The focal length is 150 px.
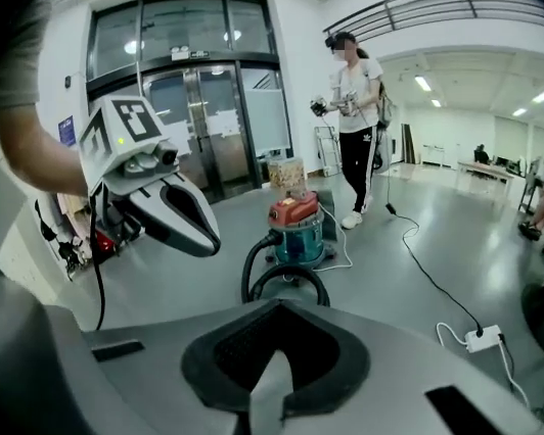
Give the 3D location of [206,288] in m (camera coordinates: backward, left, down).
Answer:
(-0.950, 0.453, 0.477)

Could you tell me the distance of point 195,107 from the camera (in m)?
2.239

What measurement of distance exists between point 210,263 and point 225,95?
2910 millimetres

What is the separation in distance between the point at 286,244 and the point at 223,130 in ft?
8.715

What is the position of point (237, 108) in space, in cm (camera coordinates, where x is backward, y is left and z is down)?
(-257.0, 65.6, -204.5)

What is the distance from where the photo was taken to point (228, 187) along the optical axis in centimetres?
297.4

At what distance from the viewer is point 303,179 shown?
124.98 inches

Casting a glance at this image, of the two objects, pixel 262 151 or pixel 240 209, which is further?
pixel 262 151

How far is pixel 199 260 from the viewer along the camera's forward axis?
126.4cm

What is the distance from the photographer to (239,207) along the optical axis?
2379 mm

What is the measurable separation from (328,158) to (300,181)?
0.978 meters

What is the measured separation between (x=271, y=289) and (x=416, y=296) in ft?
2.665

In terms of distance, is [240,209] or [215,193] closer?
[240,209]

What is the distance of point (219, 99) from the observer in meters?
2.378

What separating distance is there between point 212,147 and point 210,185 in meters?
0.690

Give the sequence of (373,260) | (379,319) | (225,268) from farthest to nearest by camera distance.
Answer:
(225,268) > (373,260) > (379,319)

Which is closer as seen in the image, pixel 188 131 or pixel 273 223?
pixel 273 223

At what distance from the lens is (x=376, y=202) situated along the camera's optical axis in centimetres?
166.3

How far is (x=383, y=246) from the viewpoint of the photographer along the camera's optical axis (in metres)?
0.961

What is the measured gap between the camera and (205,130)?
2.439 metres

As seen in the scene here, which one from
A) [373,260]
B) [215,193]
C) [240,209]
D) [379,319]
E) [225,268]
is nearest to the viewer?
[379,319]

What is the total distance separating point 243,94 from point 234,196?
1986 millimetres

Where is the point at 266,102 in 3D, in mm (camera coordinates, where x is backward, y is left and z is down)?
(-2820, 139, -2388)
